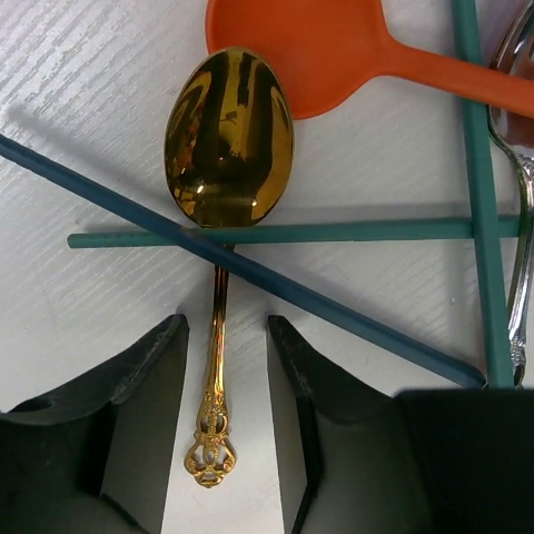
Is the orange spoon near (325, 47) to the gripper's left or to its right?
Right.
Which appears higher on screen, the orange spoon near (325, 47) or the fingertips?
The orange spoon near (325, 47).
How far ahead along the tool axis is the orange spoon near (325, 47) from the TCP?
26 mm.
